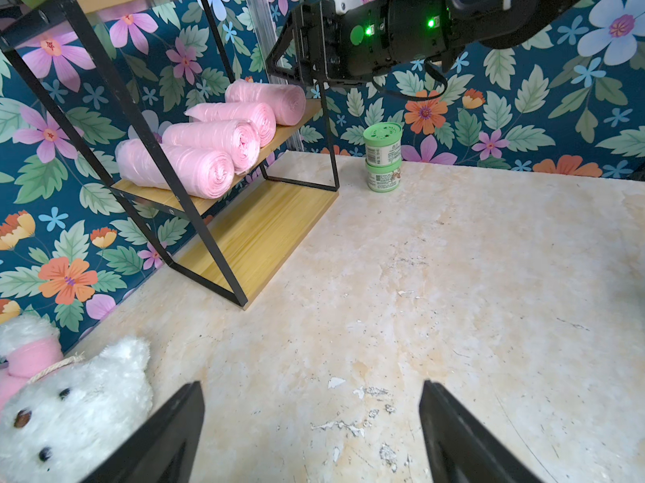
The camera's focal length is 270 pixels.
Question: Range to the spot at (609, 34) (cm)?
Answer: ~41 cm

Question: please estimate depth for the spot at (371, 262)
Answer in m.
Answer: ~0.43 m

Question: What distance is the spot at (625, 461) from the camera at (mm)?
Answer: ~228 mm

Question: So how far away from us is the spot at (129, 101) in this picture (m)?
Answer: ~0.22 m

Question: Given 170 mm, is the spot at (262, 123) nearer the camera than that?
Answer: nope

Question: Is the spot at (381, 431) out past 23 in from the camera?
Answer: nope

